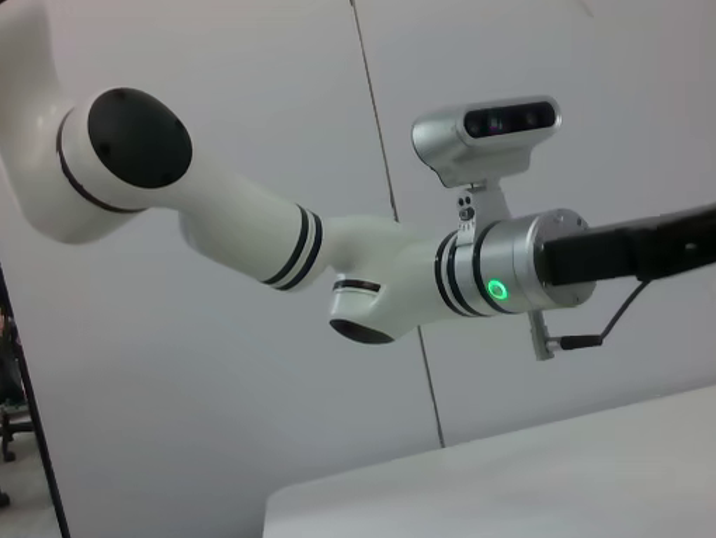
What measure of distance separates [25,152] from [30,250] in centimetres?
40.0

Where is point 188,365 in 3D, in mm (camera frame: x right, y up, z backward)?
(-172, -99, -875)

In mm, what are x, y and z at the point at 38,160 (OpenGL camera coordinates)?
(-176, 60, -486)

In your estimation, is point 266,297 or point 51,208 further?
point 266,297

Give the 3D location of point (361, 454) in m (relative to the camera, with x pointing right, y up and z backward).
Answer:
(0.004, -0.195, -0.893)

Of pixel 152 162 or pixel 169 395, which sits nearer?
pixel 152 162

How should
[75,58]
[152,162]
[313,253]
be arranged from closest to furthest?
[152,162], [313,253], [75,58]

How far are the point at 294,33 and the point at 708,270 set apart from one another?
50.4 cm

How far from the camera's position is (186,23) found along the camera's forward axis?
0.851 metres

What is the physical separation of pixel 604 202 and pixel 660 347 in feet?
0.559

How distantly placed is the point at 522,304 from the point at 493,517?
25.1cm

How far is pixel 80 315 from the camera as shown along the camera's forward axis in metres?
0.866

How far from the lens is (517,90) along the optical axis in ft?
2.883

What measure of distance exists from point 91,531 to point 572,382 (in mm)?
522

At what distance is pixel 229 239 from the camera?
53.4 cm

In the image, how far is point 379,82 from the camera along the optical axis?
0.868 meters

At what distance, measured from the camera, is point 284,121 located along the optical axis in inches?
34.06

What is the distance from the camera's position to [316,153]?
87.0 cm

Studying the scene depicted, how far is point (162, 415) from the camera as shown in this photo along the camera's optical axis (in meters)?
0.876

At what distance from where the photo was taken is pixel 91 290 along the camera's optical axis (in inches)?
34.04

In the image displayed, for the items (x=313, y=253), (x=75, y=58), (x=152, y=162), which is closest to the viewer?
(x=152, y=162)

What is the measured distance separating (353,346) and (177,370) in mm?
179

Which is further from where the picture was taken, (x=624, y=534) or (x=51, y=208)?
(x=624, y=534)
